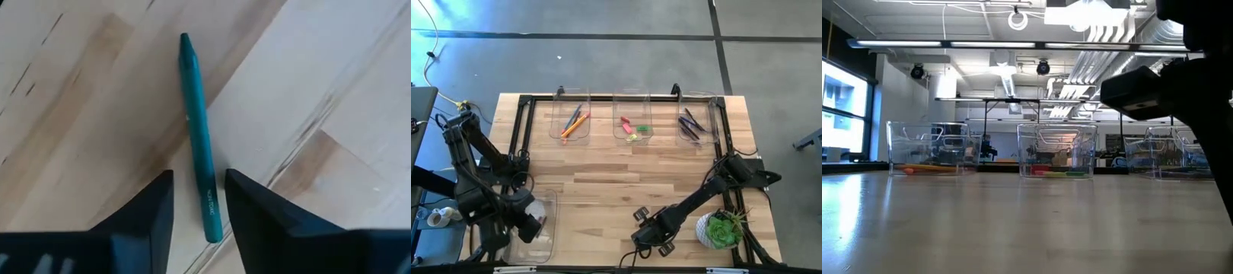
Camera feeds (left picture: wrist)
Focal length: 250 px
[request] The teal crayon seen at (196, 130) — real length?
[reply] I make the teal crayon seen at (196, 130) about 8.4 cm.
